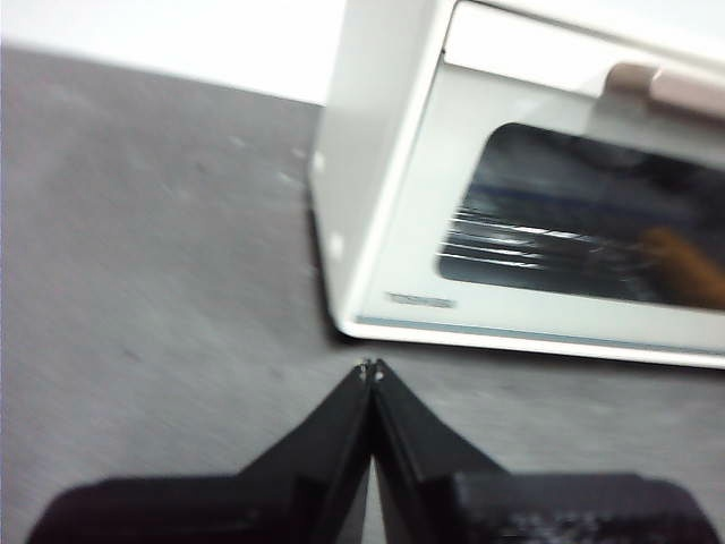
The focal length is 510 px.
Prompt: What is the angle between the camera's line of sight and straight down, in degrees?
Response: 58°.

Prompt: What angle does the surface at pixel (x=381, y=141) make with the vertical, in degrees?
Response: 0°.

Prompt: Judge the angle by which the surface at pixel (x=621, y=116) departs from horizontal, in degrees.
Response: 82°.

